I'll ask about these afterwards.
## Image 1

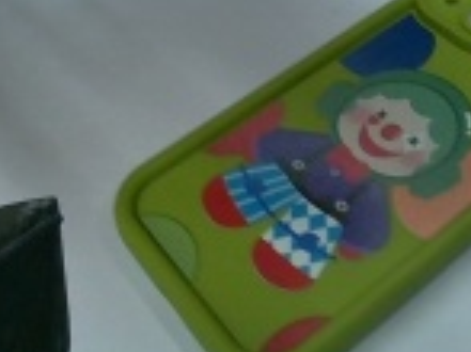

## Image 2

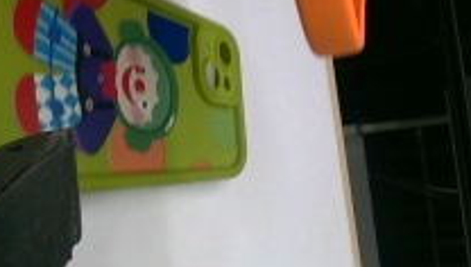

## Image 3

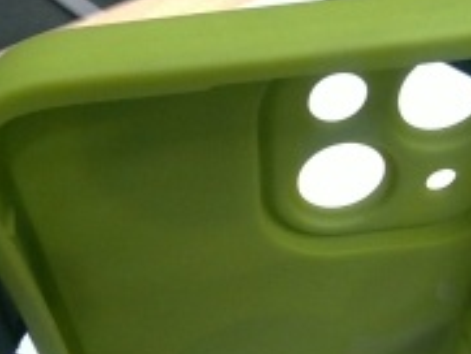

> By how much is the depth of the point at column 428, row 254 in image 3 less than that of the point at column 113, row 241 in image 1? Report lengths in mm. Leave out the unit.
115
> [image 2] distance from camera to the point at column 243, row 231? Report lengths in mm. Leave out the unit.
259
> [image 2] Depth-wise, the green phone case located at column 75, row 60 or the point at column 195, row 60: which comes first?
green phone case located at column 75, row 60
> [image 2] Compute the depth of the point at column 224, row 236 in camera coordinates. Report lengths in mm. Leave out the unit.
243
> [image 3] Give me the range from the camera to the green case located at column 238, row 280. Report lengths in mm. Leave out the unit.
84
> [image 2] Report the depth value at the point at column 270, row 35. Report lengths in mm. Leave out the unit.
322
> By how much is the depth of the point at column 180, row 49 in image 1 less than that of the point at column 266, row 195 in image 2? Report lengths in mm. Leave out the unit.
49
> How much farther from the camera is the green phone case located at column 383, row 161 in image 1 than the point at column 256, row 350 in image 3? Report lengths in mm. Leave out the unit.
88
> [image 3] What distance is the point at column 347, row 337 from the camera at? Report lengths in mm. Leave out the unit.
94
